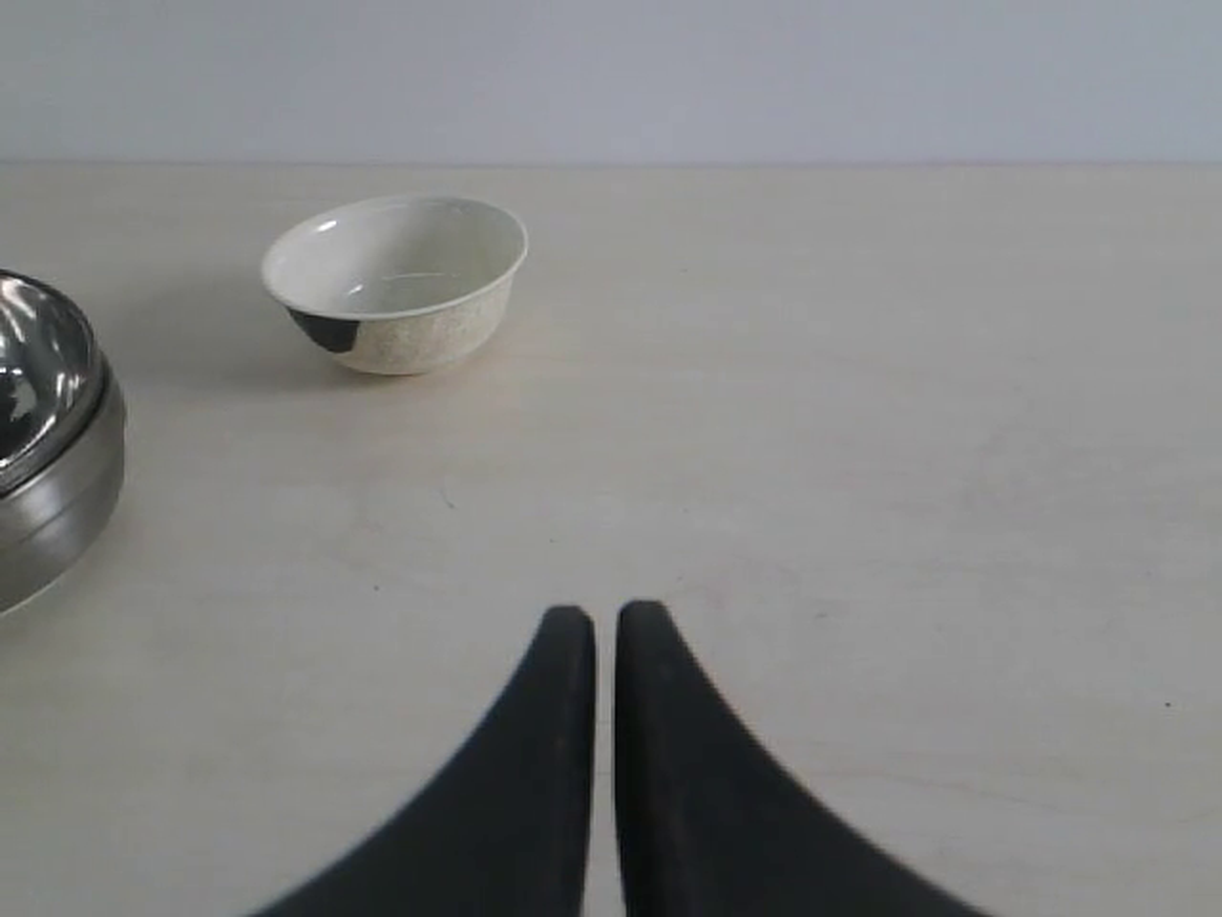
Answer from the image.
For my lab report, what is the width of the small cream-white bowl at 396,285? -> 11.2 cm
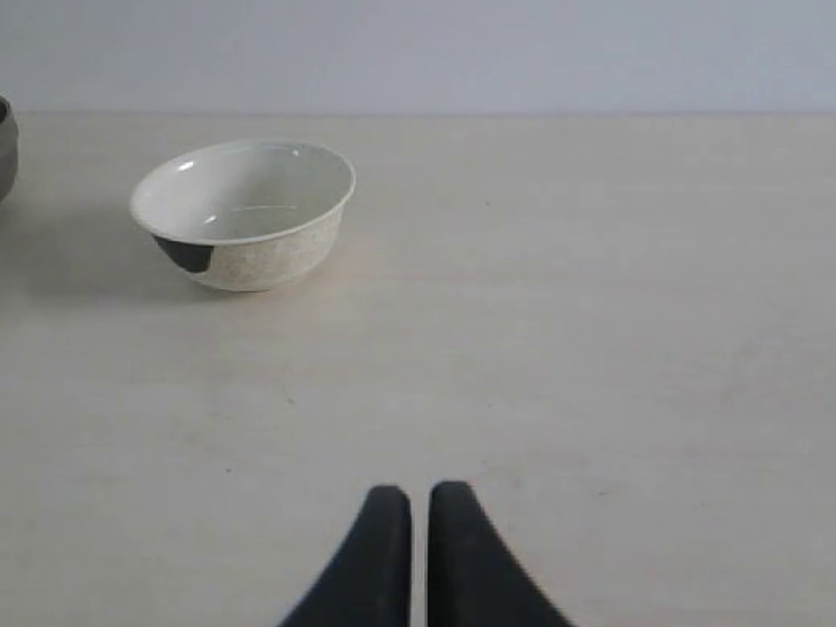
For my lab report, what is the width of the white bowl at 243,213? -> 11.3 cm
